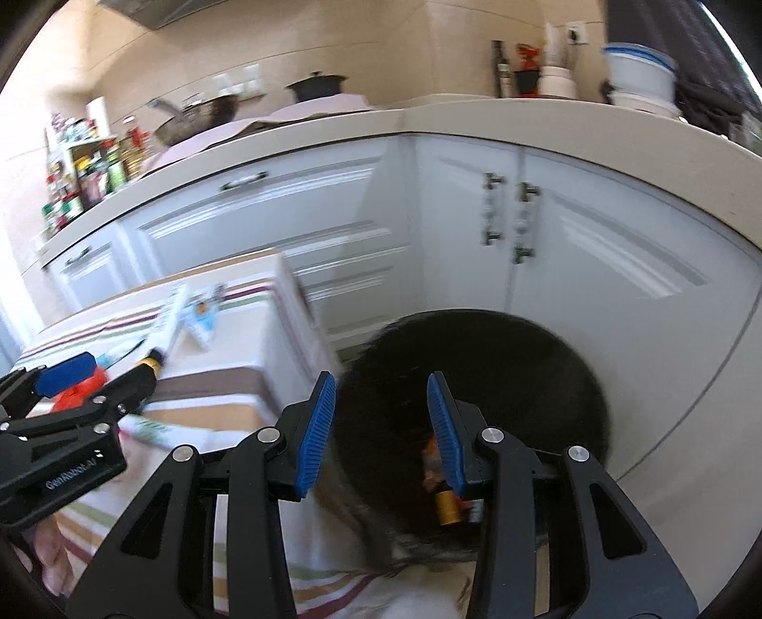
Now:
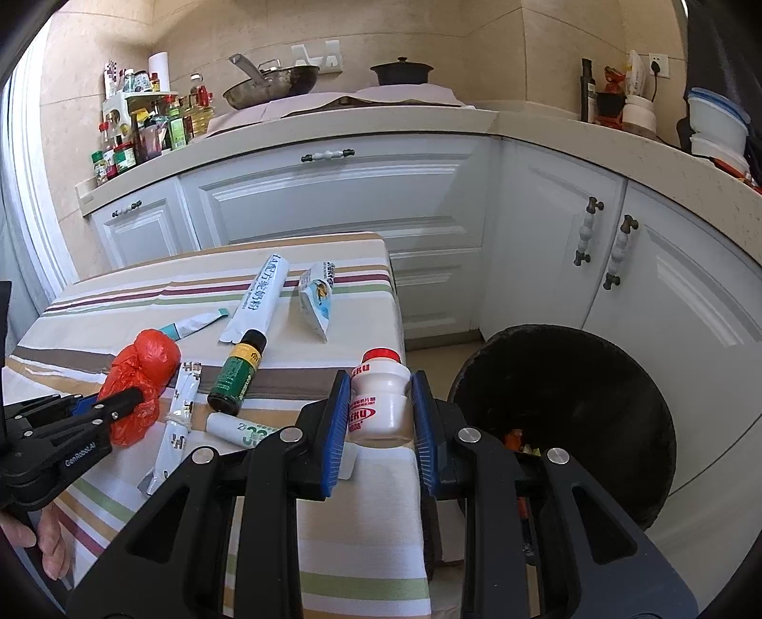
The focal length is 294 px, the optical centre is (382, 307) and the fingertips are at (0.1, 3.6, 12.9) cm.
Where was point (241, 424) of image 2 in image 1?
[148, 423]
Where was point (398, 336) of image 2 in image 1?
[266, 340]
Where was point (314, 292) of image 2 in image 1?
[191, 311]
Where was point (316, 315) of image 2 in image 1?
[196, 329]
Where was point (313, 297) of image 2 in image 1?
[190, 315]
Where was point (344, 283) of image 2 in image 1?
[233, 299]
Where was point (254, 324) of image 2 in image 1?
[158, 344]
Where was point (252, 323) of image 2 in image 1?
[157, 343]
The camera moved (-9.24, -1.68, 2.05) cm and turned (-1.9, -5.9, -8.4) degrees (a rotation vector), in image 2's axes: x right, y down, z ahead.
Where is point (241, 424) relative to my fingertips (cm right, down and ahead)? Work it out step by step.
Same point in image 1: (148, 423)
Lens distortion: too large to triangulate
Estimated depth ≈ 15.4 cm
Right of the camera ≈ -8.6 cm
Down from the camera ≈ 7.1 cm
From the fingertips = (right, down, depth) - fingertips = (-8.6, 7.1, 15.4) - (0.1, 3.6, 12.9) = (-8.7, 3.5, 2.5) cm
If I closed now, would that point be between the fingertips? no
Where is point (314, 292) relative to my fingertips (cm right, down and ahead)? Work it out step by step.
Same point in image 1: (191, 311)
Lens distortion: too large to triangulate
Estimated depth ≈ 22.5 cm
Right of the camera = (x - centre x) · depth / focal length = (314 - 382) · 22.5 / 294 = -5.2 cm
Down from the camera = (y - centre y) · depth / focal length = (292 - 307) · 22.5 / 294 = -1.1 cm
From the fingertips = (right, down, depth) - fingertips = (-5.2, -1.1, 22.5) - (0.1, 3.6, 12.9) = (-5.3, -4.7, 9.6) cm
If I closed now, would that point be between the fingertips? no
